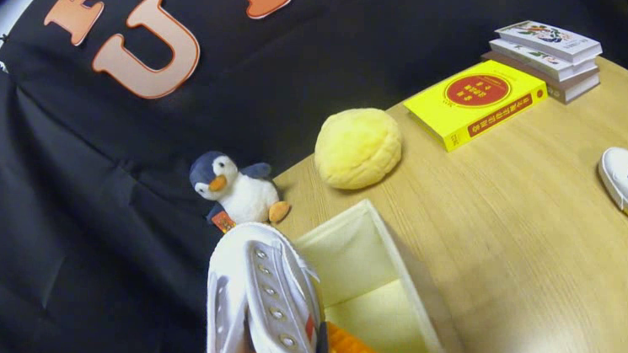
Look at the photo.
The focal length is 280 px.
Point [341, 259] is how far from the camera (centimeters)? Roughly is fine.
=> ~27 cm
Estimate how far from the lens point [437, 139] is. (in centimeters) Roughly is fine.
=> ~46 cm
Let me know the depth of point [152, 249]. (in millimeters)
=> ~798 mm
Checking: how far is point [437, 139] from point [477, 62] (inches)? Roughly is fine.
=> ~15 in
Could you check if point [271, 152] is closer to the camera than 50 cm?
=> No
